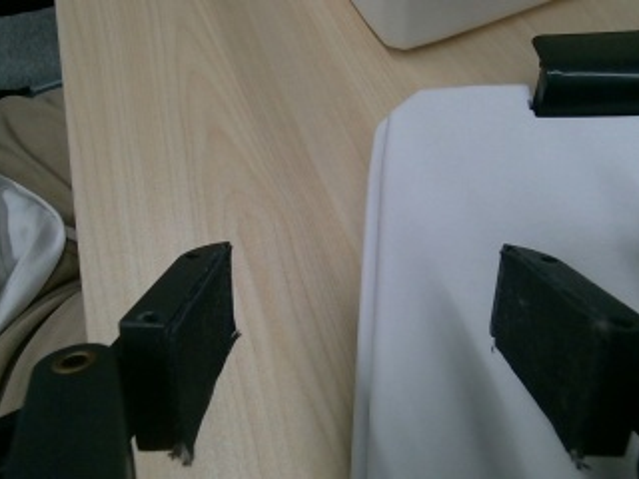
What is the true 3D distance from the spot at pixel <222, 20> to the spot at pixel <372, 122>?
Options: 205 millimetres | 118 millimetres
118 millimetres
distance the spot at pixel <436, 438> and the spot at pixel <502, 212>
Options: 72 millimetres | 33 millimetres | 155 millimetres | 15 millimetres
72 millimetres
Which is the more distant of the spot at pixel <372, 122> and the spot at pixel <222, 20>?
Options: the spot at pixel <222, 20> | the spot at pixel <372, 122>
the spot at pixel <222, 20>
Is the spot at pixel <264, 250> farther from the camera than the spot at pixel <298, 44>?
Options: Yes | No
No
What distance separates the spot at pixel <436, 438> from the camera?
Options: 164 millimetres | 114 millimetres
114 millimetres
